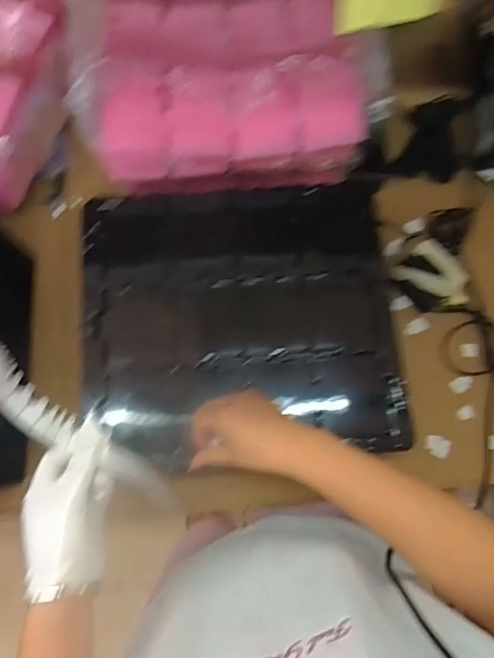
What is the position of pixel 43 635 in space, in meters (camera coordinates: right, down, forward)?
(-0.165, 0.248, 0.380)

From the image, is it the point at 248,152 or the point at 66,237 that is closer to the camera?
the point at 248,152

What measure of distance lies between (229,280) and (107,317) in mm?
161

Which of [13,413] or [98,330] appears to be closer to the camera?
[13,413]

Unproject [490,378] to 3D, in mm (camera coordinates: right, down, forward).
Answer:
(337, 68, 647)

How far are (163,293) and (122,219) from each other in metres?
0.106

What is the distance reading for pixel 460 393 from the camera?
2.129 feet

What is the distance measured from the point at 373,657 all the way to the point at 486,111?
69.4cm

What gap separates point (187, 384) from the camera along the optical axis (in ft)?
1.860

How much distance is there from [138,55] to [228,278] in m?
0.293

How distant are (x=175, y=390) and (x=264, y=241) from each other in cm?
22.4

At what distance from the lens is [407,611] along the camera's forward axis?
31.2 cm

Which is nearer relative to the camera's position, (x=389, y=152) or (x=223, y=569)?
(x=223, y=569)

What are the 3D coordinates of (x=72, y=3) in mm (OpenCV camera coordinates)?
(-194, -361, 514)

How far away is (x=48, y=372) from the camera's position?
0.682m

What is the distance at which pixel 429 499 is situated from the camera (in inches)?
16.31

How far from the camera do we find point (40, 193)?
0.718 m

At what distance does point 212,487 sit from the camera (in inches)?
31.84

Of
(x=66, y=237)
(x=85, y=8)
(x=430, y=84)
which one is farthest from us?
(x=430, y=84)

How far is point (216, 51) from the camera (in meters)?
0.600

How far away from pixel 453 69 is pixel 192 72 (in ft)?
1.605

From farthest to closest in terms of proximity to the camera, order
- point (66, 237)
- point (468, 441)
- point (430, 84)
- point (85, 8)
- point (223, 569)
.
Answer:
point (430, 84), point (66, 237), point (468, 441), point (85, 8), point (223, 569)

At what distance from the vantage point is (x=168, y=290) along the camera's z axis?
1.964 ft
